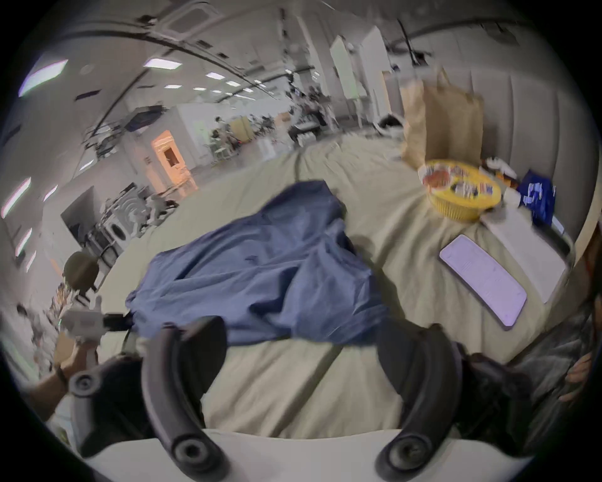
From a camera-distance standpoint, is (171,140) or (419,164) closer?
(419,164)

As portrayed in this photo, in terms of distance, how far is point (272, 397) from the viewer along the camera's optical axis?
0.154m

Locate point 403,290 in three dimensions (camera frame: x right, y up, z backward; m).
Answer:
(0.137, -0.066, -0.208)

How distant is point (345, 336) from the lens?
17.5 centimetres

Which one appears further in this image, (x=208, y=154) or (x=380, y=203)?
(x=208, y=154)

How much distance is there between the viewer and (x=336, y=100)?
3222 mm

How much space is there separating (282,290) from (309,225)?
14.5 cm

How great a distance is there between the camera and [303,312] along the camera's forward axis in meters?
0.199

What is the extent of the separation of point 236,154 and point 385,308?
6.296 meters

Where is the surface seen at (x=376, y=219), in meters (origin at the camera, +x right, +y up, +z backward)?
(0.146, 0.042, -0.326)

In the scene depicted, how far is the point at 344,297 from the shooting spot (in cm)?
19.5

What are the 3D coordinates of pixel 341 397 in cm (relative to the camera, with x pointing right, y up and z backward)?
(4.3, -16.4, -13.8)

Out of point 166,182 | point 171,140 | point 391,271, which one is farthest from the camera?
point 166,182

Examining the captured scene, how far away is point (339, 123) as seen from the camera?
4.084 metres

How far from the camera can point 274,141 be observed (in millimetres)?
4737

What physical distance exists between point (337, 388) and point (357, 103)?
464.0 cm

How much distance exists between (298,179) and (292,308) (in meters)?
0.475

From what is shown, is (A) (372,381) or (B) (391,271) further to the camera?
(B) (391,271)

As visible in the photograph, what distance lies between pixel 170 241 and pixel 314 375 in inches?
27.24

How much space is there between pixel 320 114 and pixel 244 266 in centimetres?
488.0

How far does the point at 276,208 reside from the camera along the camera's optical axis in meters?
0.416

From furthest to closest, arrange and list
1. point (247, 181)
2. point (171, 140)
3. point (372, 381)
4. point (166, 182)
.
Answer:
point (166, 182)
point (171, 140)
point (247, 181)
point (372, 381)

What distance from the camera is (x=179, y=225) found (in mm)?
666
